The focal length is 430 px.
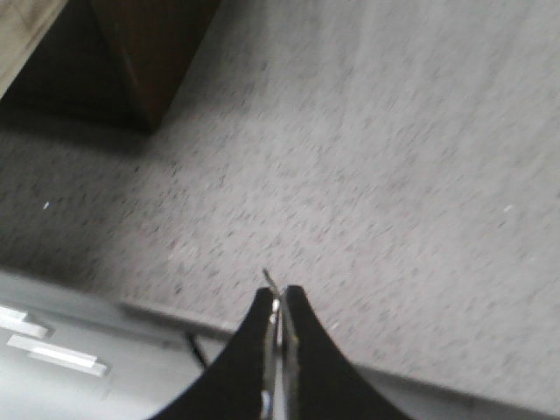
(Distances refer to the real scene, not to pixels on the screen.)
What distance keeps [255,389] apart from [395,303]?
8.13 inches

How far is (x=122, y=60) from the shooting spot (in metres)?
0.27

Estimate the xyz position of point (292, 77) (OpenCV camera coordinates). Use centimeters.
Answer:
(0.8, -10.4, 36.0)

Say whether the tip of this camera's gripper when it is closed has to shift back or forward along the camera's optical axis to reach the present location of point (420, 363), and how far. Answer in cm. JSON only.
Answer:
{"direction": "forward", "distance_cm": 12.6}

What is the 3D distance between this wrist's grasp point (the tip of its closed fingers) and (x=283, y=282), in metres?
0.15

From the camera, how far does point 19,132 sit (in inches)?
12.90

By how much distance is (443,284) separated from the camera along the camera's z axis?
0.27 metres

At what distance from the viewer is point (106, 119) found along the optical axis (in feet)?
1.06

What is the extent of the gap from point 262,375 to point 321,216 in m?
0.22

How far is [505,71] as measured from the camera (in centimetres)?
36.1

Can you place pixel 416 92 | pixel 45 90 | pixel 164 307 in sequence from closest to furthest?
pixel 164 307, pixel 45 90, pixel 416 92

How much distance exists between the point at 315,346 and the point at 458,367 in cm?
19.4

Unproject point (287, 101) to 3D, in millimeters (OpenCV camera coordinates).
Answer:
(3, -81, 347)

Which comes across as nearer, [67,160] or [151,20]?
[151,20]

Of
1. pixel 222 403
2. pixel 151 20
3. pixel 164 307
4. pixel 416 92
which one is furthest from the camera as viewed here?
pixel 416 92

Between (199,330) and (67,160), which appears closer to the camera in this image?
(199,330)

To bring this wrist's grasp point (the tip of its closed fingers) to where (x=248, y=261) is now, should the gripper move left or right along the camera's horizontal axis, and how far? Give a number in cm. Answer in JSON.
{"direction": "left", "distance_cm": 2.3}

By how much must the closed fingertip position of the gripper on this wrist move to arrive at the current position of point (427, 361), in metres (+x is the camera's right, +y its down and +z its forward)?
(0.081, 0.059, 0.126)

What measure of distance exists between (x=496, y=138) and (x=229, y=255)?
8.53 inches

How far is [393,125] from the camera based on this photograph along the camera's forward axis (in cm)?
33.3

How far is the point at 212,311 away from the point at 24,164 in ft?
0.59

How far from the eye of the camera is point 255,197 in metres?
0.30

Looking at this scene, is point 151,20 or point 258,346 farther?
point 151,20

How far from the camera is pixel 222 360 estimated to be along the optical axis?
0.260 ft

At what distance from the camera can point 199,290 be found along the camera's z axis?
26.5 centimetres

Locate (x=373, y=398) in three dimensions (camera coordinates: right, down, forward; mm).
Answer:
(14, 31, 68)

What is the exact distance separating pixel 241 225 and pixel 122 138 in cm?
11.8
